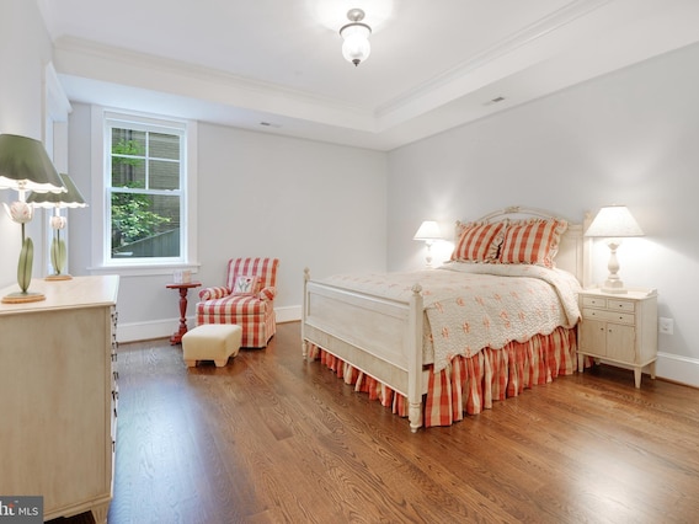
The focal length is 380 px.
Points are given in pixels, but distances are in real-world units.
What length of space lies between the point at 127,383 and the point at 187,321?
1.52 meters

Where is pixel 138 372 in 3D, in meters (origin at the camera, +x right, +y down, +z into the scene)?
(-1.74, 0.91, 3.13)

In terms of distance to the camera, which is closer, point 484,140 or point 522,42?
point 522,42

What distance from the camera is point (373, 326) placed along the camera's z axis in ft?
8.33

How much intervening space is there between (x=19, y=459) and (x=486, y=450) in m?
1.97

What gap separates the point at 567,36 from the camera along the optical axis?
273 cm

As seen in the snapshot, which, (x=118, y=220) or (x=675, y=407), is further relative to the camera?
(x=118, y=220)

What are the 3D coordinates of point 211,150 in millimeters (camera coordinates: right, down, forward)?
(-1641, -1321, 4491)

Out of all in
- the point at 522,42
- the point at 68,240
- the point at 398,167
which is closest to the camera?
the point at 522,42

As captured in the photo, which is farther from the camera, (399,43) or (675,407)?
(399,43)

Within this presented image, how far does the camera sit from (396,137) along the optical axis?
5.02 m

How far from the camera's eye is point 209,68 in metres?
3.61

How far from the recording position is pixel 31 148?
1.42 meters

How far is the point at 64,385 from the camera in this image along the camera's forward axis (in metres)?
1.34

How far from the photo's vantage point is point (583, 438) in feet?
6.79

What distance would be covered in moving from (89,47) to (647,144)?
463 cm

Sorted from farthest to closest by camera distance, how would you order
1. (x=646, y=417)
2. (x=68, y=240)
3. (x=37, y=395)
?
(x=68, y=240)
(x=646, y=417)
(x=37, y=395)

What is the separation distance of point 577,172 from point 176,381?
387 centimetres

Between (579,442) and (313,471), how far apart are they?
4.70 ft

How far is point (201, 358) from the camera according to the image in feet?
10.6

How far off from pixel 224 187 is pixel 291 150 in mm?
1026

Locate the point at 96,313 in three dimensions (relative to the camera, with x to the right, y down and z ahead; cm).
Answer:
(-92, 19, 138)

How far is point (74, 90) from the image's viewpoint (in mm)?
3485
